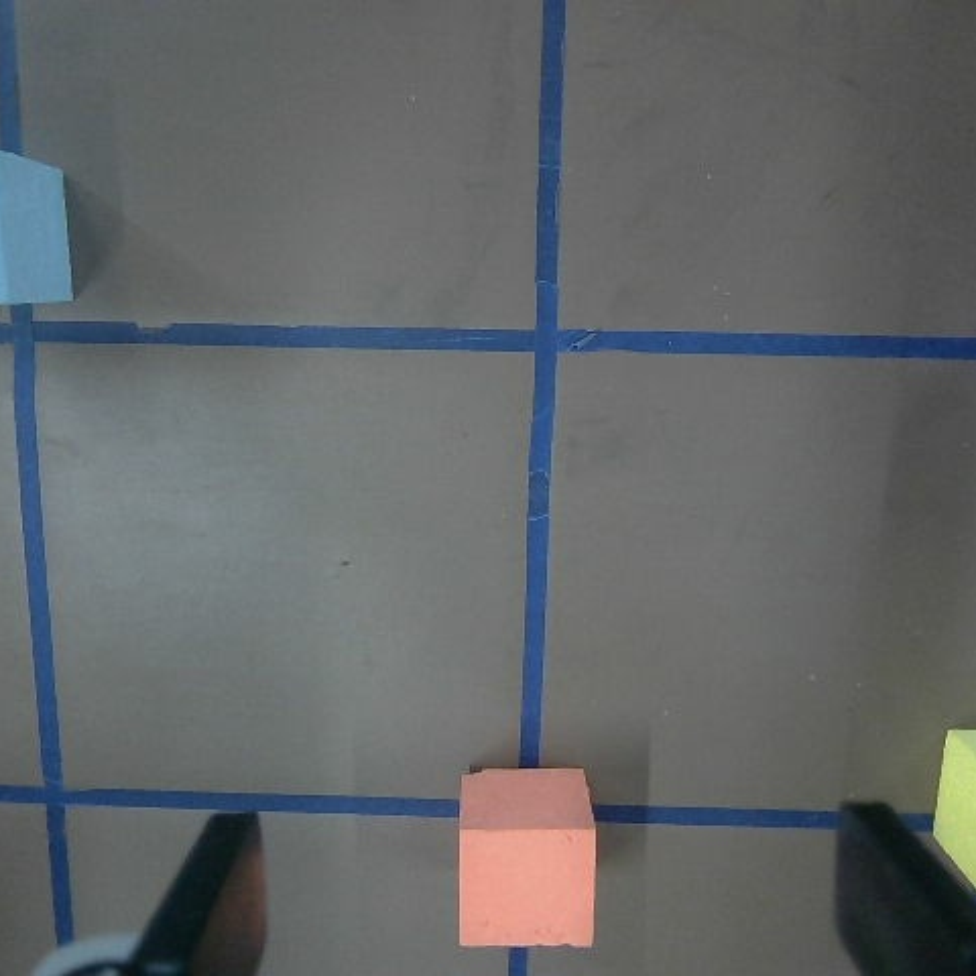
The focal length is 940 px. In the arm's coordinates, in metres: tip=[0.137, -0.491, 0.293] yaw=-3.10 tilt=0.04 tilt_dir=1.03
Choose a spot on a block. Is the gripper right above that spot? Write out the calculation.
Block: at (525, 818)
Where the gripper would land: (516, 529)
Error right in the image ~ 0.001 m
Error up in the image ~ -0.124 m
Image right, in the arm's axes = (cos(yaw), sin(yaw)) = (cos(-3.10), sin(-3.10)) = (-0.999, -0.042)
Image up, in the arm's axes = (-sin(yaw), cos(yaw)) = (0.042, -0.999)
Move = error right * image right + error up * image up = 0.001 * (-0.999, -0.042) + (-0.124) * (0.042, -0.999) = (-0.006, 0.124) m
Goal = tip + move = (0.137, -0.491) + (-0.006, 0.124) = (0.131, -0.367) m
Length of the move = sqrt((-0.006)**2 + 0.124**2) = 0.124 m
Lined up (within 0.02 m)? 0.124 >= 0.02, so no
